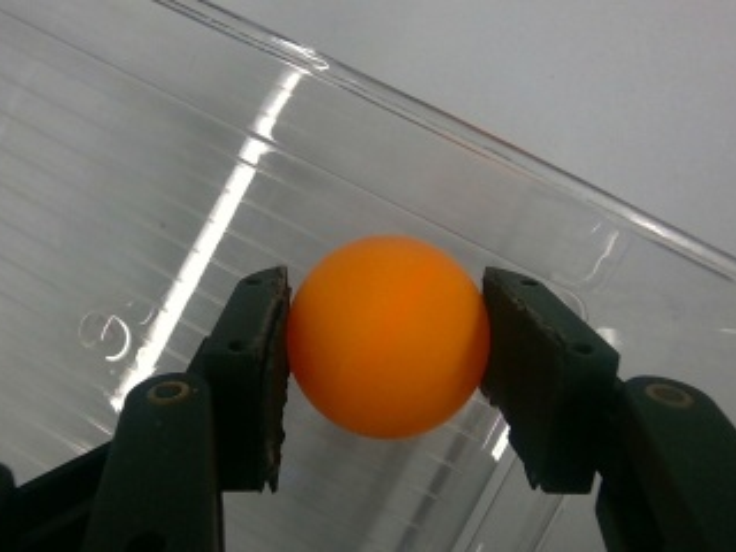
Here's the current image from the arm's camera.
Operator: Identify whichever of the orange ping-pong ball and point column 638, row 136 lies farther from the camera. Return JSON.
Robot: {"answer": "point column 638, row 136"}
Operator: Please determine how far apart point column 180, row 242 and point column 403, row 514 are. Report lengths in centimetres. Return JSON.
Robot: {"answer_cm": 11.0}
